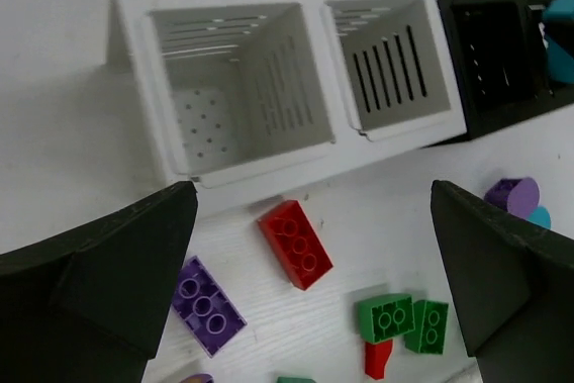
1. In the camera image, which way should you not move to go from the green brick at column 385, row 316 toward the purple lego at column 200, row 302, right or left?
right
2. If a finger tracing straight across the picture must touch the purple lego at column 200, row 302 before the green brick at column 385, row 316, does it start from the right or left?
left
